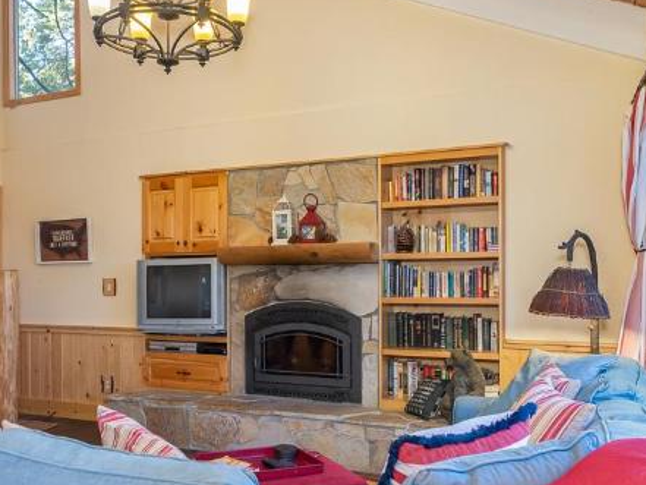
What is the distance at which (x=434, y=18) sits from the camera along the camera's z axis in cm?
539

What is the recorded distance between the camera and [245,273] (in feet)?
19.0

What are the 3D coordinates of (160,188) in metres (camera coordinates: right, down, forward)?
(-1.42, -0.47, 6.12)

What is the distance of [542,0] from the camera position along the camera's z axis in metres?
4.98

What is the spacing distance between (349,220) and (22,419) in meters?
3.59

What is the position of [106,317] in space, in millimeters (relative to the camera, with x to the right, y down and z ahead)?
(-1960, 676, 6244)

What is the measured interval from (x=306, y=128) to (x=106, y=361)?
2.70 m

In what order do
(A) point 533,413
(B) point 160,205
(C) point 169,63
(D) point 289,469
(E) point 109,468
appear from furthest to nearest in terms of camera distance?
1. (B) point 160,205
2. (C) point 169,63
3. (D) point 289,469
4. (A) point 533,413
5. (E) point 109,468

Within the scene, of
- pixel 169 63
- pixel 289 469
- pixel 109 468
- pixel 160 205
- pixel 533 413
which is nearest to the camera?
pixel 109 468

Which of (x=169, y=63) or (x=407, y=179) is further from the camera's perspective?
(x=407, y=179)

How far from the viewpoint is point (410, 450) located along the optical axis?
78.5 inches

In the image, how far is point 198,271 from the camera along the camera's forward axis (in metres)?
5.80

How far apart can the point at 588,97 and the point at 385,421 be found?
8.11 feet

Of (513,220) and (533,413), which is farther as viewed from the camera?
(513,220)

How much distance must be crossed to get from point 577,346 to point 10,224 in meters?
5.01

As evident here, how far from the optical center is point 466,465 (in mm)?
1611

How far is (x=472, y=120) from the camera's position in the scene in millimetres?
5279

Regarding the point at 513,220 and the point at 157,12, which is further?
the point at 513,220

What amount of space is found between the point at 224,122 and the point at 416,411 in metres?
2.81

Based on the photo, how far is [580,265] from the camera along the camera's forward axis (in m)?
5.01

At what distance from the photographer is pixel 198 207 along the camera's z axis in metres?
5.98

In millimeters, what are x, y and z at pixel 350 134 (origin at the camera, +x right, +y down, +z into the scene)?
(181, -812, 5581)

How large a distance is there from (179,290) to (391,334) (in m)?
1.76
